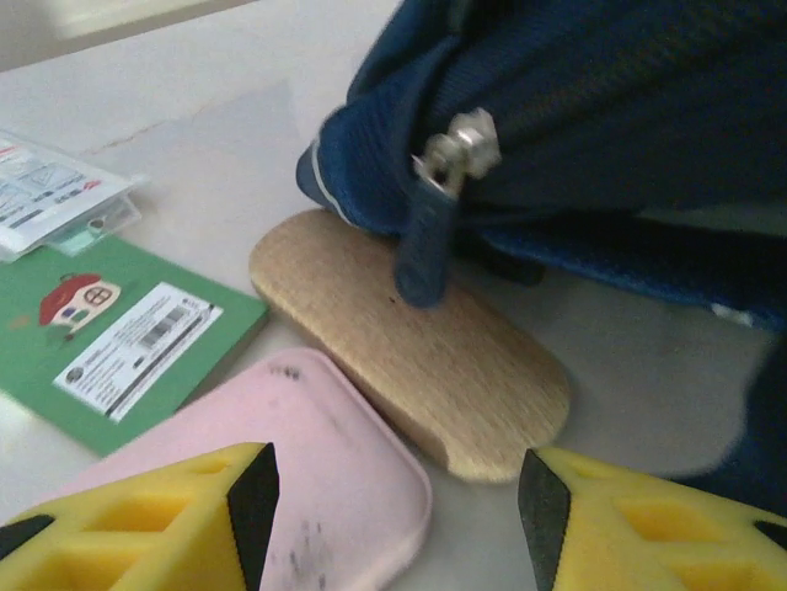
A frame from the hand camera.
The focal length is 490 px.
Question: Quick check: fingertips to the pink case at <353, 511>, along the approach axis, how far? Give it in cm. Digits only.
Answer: 3.5

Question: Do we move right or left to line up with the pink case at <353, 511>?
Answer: left

